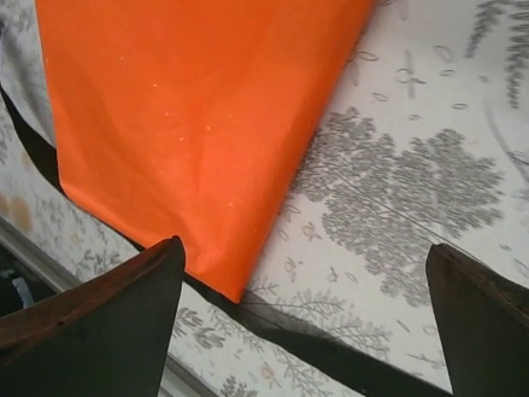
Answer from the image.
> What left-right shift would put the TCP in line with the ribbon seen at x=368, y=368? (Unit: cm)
Just about 3.4 centimetres to the right.
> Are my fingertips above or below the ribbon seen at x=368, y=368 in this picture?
In the picture, the fingertips are above the ribbon seen at x=368, y=368.
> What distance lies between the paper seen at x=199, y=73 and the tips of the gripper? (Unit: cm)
About 12.7 centimetres straight-line.
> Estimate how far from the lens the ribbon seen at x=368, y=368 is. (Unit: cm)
Looks like 26.3 centimetres.
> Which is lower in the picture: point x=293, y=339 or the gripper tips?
Point x=293, y=339 is lower in the picture.
